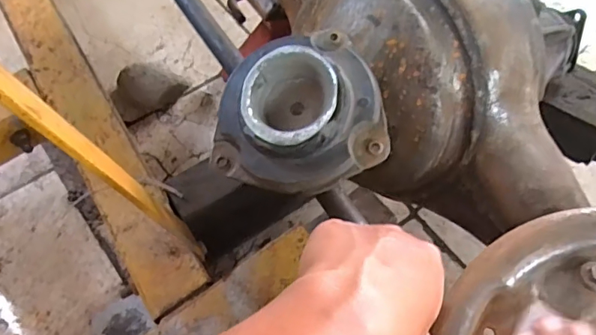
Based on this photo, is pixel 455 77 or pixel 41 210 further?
pixel 41 210

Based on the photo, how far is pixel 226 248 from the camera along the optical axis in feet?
1.979

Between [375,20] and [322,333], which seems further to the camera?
[375,20]

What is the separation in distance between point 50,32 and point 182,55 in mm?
233

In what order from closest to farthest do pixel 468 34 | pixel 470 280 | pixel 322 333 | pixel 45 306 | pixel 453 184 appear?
pixel 322 333 < pixel 470 280 < pixel 468 34 < pixel 453 184 < pixel 45 306

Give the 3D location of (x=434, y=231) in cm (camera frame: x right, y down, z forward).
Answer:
(20.4, 9.5, 75.9)

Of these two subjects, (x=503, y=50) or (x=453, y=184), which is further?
(x=453, y=184)

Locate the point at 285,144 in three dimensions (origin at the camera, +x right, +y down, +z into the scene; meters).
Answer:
(-0.009, -0.017, 0.370)

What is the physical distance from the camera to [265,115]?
1.340 ft

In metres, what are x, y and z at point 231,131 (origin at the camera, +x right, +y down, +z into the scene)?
(-0.053, -0.029, 0.405)

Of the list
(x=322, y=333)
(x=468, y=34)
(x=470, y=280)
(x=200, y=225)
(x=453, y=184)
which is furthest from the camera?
(x=200, y=225)

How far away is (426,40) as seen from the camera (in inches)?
15.64

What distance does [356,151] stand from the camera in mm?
390

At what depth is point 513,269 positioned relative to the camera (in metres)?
0.361

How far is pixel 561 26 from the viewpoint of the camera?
0.548 m

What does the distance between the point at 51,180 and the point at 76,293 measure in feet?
0.599

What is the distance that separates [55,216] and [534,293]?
65.8 centimetres

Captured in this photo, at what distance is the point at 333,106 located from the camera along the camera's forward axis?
36.9 centimetres

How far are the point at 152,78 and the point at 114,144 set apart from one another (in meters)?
0.209

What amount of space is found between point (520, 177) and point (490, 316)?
121 mm

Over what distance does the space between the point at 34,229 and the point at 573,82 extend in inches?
30.02

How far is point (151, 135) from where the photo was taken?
821 mm

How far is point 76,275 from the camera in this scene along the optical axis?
2.353 feet
